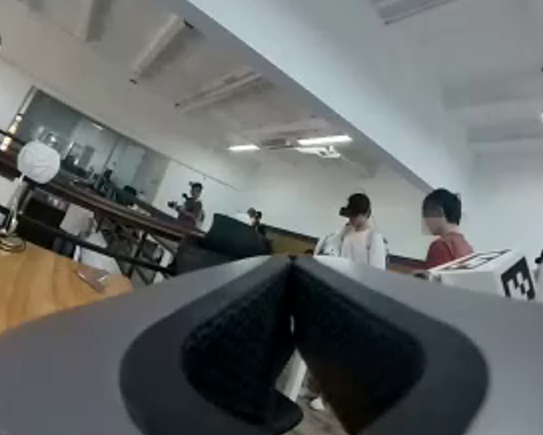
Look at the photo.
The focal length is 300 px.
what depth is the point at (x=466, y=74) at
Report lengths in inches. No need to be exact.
It's roughly 110 inches from the lens.

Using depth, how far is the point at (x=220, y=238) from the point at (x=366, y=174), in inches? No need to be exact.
Around 167 inches.

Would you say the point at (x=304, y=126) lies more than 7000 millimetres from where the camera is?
no

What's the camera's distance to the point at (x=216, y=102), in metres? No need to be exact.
That's 5.47 metres.

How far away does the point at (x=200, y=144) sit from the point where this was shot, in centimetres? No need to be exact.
Looks like 605 centimetres.

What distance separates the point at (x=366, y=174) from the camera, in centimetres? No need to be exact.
It's about 516 centimetres away.

